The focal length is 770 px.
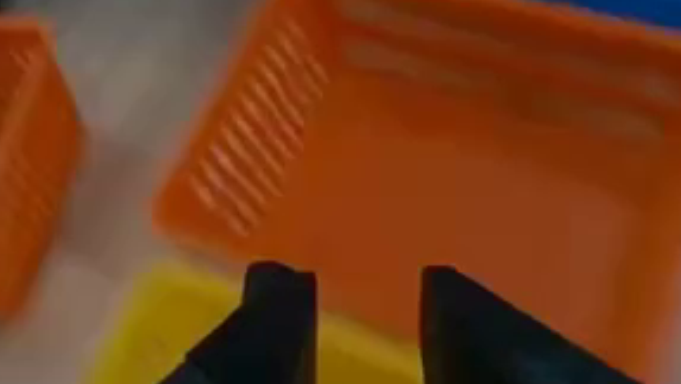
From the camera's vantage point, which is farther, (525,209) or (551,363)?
(525,209)

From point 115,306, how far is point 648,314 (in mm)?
183

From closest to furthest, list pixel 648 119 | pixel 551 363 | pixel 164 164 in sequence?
1. pixel 551 363
2. pixel 648 119
3. pixel 164 164

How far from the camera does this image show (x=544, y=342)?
82 mm

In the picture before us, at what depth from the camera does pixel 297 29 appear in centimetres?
27.2

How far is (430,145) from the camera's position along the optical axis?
291mm

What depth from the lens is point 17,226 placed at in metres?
0.281

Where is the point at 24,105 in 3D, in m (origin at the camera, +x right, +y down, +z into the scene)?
(-0.115, -0.032, 0.275)

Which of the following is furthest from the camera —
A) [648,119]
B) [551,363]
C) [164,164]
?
[164,164]

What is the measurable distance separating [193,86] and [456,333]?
255mm

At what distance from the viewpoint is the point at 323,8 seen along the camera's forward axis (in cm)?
27.4

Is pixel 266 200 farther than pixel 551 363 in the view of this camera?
Yes

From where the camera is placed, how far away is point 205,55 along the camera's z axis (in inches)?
12.98

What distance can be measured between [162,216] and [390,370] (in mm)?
85

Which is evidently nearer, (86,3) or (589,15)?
(589,15)

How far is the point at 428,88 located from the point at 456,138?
24 millimetres

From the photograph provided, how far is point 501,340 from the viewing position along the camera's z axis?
0.269 feet

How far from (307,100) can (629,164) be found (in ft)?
0.391

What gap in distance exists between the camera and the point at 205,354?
0.251 feet

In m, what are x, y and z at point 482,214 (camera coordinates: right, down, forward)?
(0.051, 0.008, 0.277)

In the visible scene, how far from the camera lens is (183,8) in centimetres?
34.5

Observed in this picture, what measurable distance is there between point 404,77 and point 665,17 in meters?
0.094

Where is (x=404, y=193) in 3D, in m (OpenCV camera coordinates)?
(0.023, 0.000, 0.285)
